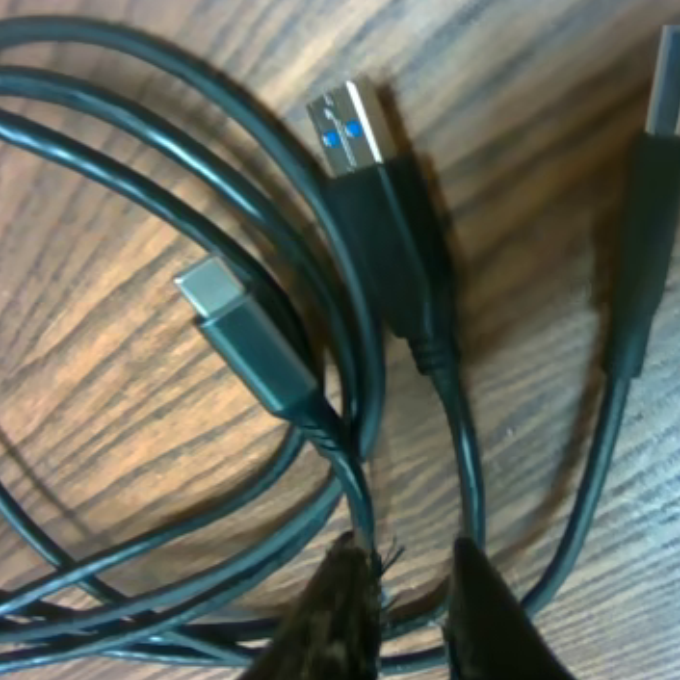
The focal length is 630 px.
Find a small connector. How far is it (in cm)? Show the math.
Location: (347, 116)
Edges: (336, 87), (366, 167)
Size in the image = √((366 − 336)² + (167 − 87)²) = 85 px
Physical size ≈ 1.3 cm
Depth = focal length × physical size ÷ size in the image = 630 × 1.3 ÷ 85 = 9.6 cm
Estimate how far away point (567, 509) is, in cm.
12.3
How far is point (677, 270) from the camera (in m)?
0.10
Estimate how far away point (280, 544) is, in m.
0.14
